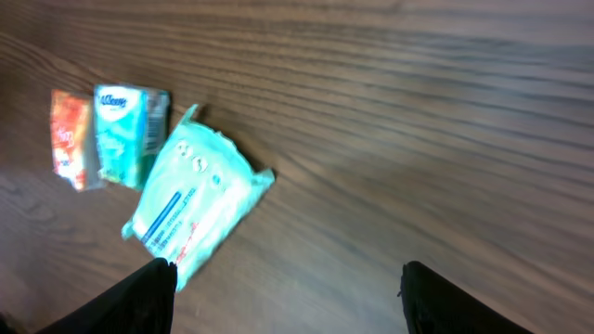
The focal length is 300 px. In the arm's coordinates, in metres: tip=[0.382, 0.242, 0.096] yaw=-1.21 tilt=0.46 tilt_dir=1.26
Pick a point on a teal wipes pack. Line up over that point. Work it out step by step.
Teal wipes pack: pixel (205, 188)
Spot straight below the gripper: (354, 200)
Offset right in the picture ≈ -0.096 m
Offset up in the picture ≈ 0.004 m
Picture right, in the arm's axes = (cos(yaw), sin(yaw)) = (cos(-1.21), sin(-1.21)) = (0.353, -0.936)
Picture up, in the arm's axes = (-sin(yaw), cos(yaw)) = (0.936, 0.353)
Move = offset right · picture right + offset up · picture up = -0.096 · (0.353, -0.936) + 0.004 · (0.936, 0.353) = (-0.030, 0.091) m
Target = tip + move = (0.382, 0.242) + (-0.030, 0.091) = (0.352, 0.333) m
Distance to move = √((-0.030)² + 0.091²) = 0.096 m
Already lined up (within 0.02 m)? 0.096 ≥ 0.02, so no
